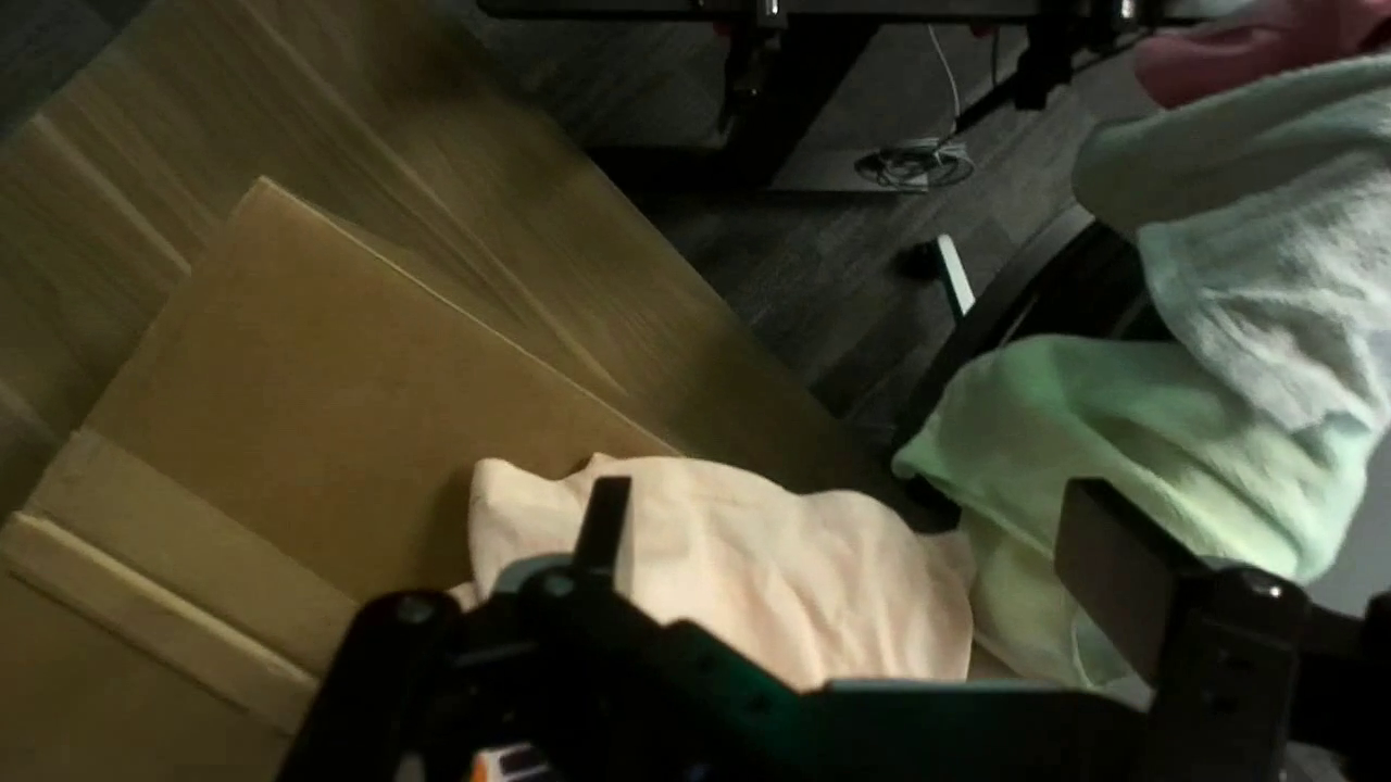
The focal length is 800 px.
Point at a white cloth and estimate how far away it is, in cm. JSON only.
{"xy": [804, 574], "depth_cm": 37.0}
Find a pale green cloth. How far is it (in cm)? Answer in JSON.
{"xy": [1065, 408], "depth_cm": 38.6}
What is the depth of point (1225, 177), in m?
0.415
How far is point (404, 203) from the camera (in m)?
0.616
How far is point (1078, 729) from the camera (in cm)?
8.9
